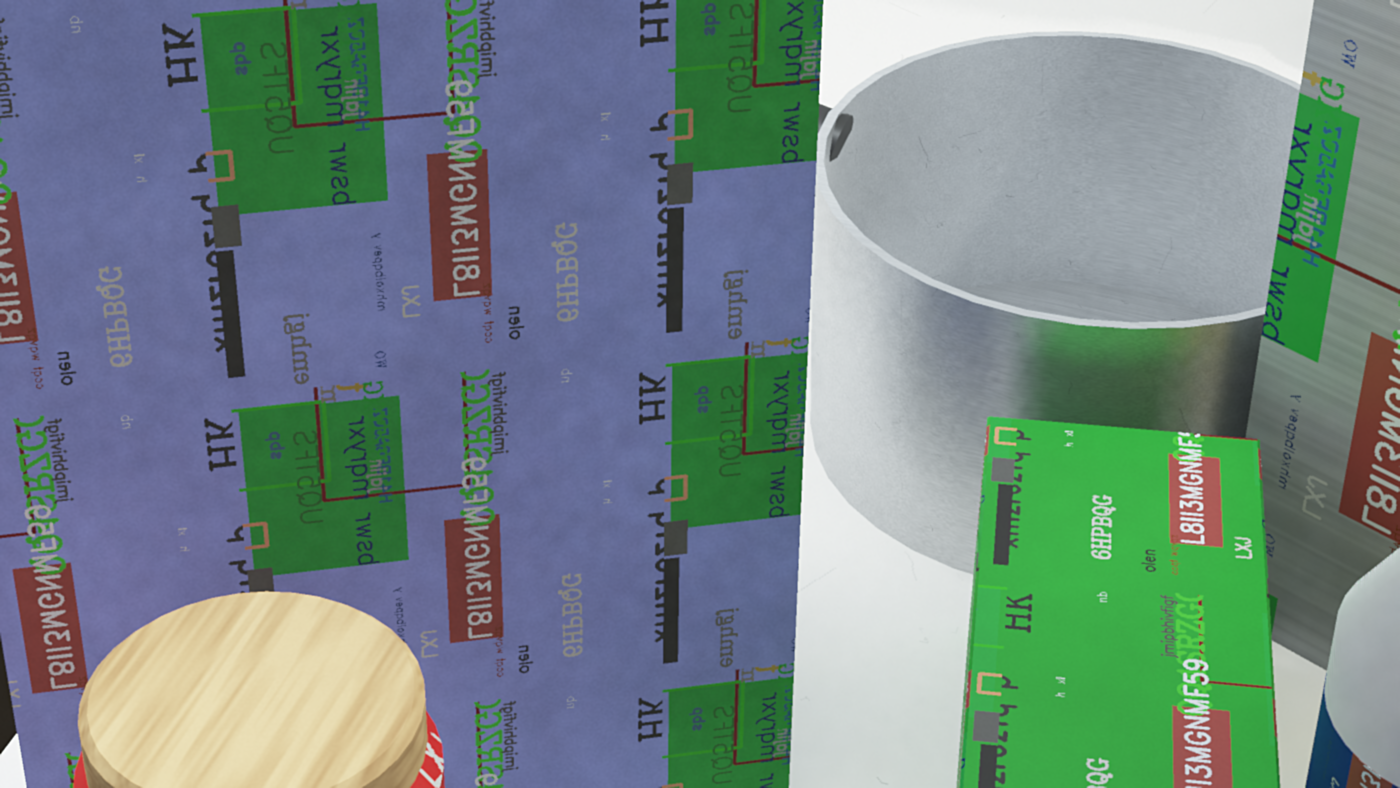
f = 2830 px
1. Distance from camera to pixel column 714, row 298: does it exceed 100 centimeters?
no
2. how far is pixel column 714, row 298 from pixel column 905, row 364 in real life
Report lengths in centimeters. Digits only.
15.8
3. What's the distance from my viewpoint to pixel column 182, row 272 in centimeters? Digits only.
62.0
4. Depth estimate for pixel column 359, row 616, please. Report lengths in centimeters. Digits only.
58.2
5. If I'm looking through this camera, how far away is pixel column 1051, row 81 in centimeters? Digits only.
90.7
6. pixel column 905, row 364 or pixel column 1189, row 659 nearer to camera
pixel column 1189, row 659
